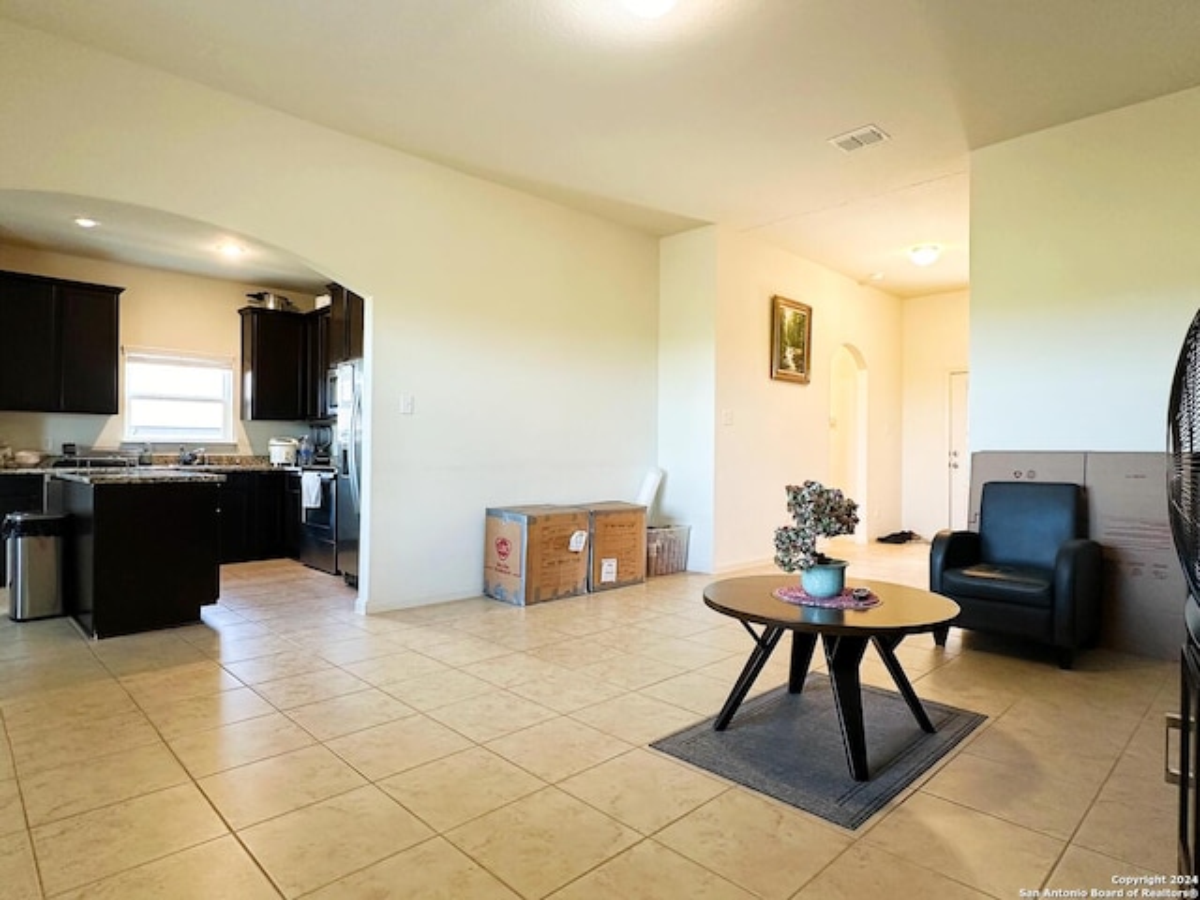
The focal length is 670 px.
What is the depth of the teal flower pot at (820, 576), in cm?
242.8
